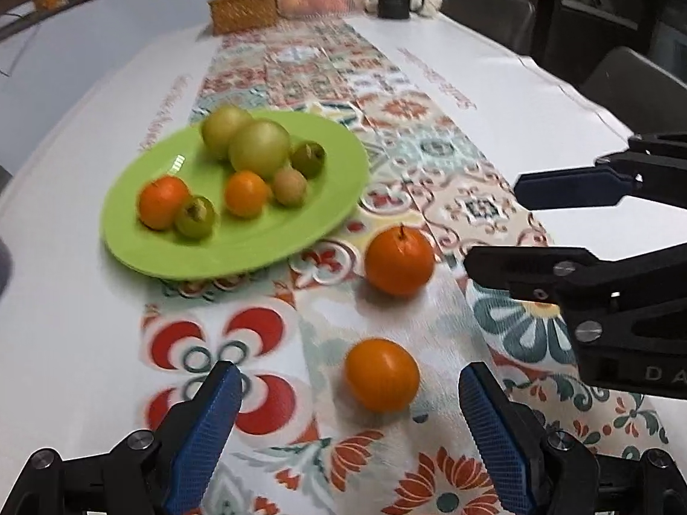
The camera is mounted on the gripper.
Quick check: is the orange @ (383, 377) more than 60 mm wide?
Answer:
no
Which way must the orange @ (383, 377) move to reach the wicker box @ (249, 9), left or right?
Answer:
left
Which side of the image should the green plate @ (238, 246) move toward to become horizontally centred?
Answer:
right
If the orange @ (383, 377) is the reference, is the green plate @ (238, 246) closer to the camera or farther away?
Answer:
farther
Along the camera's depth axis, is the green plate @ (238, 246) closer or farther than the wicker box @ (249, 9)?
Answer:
closer
